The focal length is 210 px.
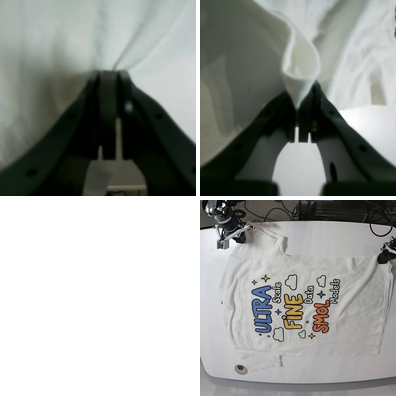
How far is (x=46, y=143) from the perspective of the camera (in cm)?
7.2

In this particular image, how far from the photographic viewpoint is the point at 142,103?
90mm

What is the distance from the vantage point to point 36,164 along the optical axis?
0.063 meters

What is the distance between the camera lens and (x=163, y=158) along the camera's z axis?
0.218 ft

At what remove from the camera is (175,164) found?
0.059m

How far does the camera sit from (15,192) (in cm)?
5.4

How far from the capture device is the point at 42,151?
6.9 cm

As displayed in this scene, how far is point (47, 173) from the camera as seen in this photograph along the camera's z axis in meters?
0.060
